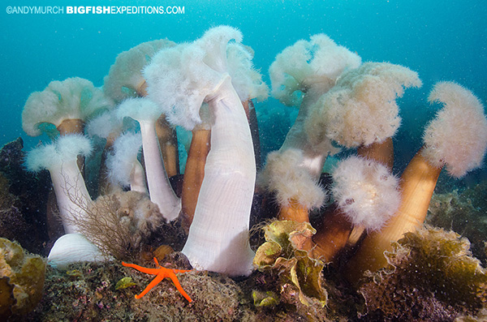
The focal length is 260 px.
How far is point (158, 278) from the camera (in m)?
0.393
